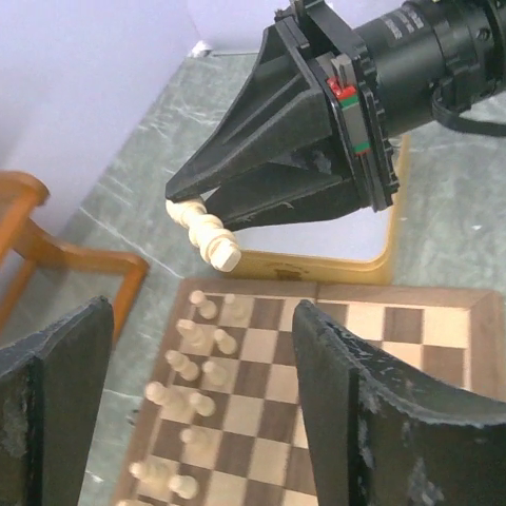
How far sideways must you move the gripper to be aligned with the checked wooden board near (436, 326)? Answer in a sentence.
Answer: Centering the tool tip on the checked wooden board near (436, 326) calls for a sideways translation of 17.6 centimeters right.
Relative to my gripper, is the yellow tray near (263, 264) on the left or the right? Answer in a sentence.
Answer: Relative to the gripper, the yellow tray near (263, 264) is on the right.
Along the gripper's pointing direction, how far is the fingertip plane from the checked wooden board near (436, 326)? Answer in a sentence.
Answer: Along the gripper's pointing direction, the checked wooden board near (436, 326) lies ahead of the fingertips by 10.4 centimeters.
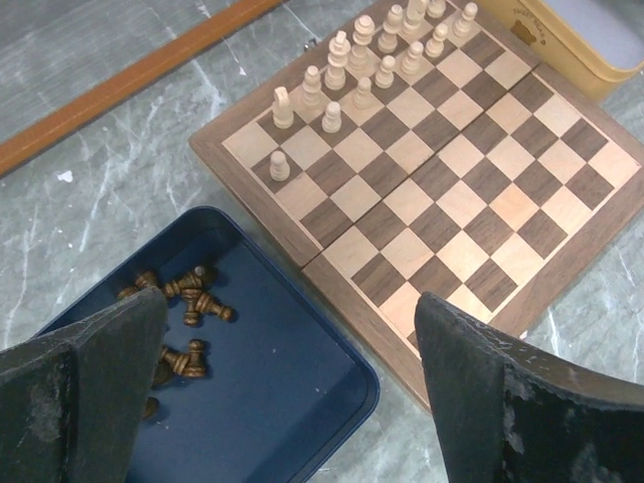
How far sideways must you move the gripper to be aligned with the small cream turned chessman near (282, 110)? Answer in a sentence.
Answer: Centering the tool tip on the small cream turned chessman near (282, 110) calls for a sideways translation of 1.5 centimeters left.
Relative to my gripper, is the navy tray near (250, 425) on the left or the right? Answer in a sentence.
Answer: Relative to the gripper, the navy tray near (250, 425) is on the left.
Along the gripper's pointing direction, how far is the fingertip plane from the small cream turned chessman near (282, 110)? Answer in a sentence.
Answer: Along the gripper's pointing direction, the small cream turned chessman near (282, 110) lies ahead of the fingertips by 21.3 centimeters.
